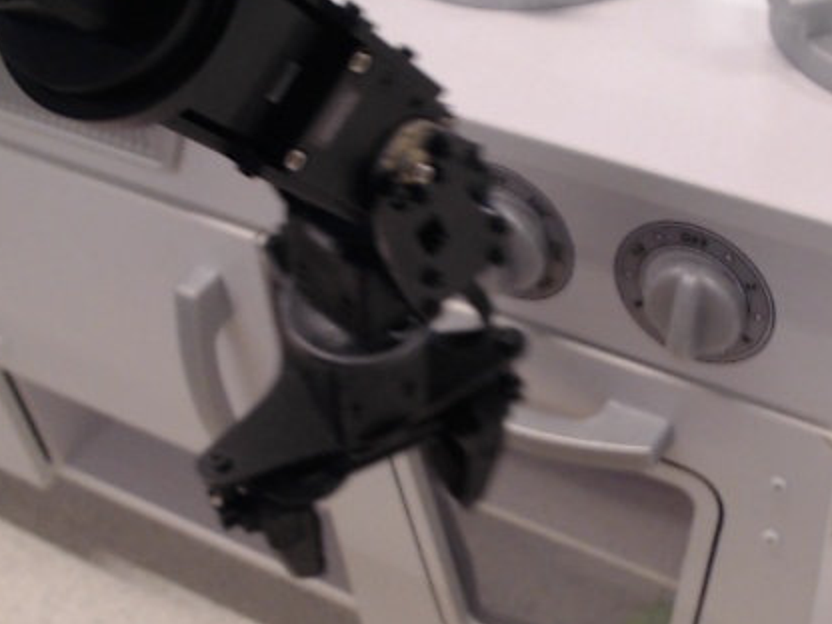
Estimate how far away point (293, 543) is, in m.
0.364
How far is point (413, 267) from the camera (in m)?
0.283
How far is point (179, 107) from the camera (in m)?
0.210
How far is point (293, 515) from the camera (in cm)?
35.2
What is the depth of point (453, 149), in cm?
26.8
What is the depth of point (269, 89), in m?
0.225
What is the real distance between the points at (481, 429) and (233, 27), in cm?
19.7
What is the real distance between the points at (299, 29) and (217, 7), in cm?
3.9
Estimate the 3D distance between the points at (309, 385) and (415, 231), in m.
0.092
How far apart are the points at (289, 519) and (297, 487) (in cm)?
1.0
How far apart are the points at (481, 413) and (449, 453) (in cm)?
3.2
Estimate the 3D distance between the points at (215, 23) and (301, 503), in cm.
19.0
